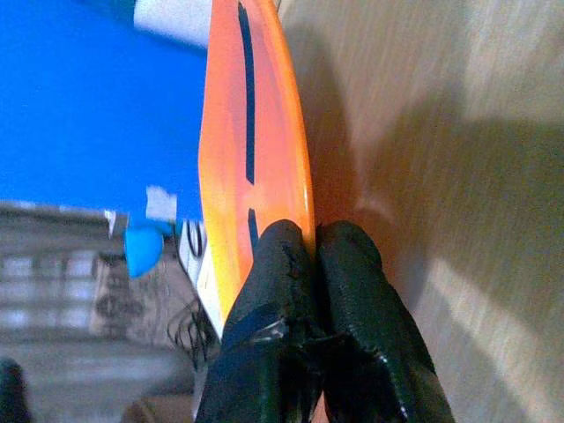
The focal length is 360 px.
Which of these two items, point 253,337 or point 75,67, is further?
point 75,67

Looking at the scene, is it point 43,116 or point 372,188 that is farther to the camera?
point 43,116

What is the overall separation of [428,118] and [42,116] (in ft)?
1.093

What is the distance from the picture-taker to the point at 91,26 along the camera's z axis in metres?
0.309

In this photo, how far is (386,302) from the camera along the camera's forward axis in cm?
6.4

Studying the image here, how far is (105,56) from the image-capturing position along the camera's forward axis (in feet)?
1.044

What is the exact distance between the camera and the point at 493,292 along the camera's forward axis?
0.085m

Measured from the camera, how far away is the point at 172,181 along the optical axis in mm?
366

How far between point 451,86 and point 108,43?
12.39 inches

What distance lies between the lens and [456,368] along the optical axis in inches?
3.60

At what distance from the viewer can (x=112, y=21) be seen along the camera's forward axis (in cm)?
31.3

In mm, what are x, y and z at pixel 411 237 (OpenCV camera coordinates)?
(39, 9, 106)

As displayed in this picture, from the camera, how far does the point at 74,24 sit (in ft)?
0.999

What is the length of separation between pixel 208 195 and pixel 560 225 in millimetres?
246

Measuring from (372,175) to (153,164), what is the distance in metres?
0.281

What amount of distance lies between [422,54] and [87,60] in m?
0.306

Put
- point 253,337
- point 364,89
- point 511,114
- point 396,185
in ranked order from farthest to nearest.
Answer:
1. point 364,89
2. point 396,185
3. point 511,114
4. point 253,337

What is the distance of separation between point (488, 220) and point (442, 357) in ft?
0.125

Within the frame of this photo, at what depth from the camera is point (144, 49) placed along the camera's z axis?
32.7 cm

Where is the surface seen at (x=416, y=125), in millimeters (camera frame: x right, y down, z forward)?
(43, -26, 112)

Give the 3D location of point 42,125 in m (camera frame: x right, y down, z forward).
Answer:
(-0.212, -0.073, 0.316)

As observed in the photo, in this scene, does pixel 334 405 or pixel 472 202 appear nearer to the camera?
pixel 334 405

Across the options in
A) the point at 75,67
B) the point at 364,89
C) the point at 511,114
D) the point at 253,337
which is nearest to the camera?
the point at 253,337
